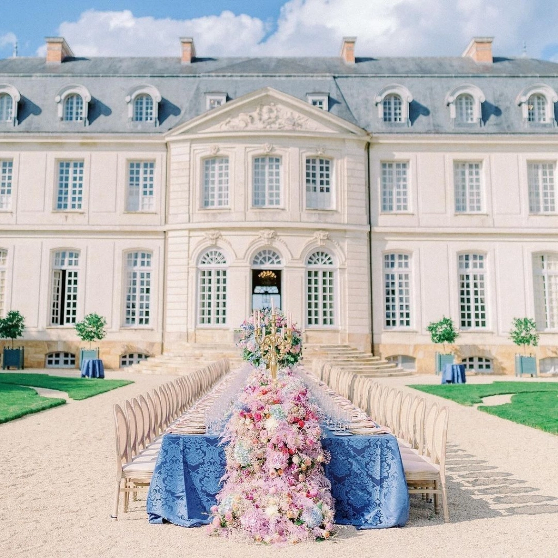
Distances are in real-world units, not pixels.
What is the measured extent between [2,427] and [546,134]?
61.2ft

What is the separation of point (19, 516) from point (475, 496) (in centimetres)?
382

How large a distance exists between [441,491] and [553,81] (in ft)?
65.6

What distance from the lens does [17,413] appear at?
920 cm

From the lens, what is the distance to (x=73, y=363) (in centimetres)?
1894

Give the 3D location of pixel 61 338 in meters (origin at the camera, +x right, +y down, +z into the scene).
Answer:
(-7.21, 1.96, 18.73)

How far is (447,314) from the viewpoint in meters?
18.8

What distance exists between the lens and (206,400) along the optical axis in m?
6.57

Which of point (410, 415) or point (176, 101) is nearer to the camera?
point (410, 415)

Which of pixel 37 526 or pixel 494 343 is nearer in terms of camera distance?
pixel 37 526

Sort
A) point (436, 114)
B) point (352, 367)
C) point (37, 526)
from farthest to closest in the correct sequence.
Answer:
point (436, 114) → point (352, 367) → point (37, 526)

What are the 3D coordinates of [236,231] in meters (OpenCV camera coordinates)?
(-1.38, -1.54, 18.20)

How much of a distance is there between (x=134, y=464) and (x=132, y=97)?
17388 millimetres

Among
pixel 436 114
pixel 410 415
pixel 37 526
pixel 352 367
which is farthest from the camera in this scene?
pixel 436 114

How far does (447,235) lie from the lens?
19203 mm

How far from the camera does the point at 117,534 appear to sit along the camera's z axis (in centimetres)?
401

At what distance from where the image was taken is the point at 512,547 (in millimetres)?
3771

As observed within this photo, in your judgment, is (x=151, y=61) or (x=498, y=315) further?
(x=151, y=61)

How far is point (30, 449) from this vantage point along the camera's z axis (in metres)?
6.86

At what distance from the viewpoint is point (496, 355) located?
18641 millimetres

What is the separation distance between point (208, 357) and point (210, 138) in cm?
713

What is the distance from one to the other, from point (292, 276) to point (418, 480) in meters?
13.8

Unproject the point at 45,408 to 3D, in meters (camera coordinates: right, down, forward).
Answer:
(-4.15, 2.31, 10.02)
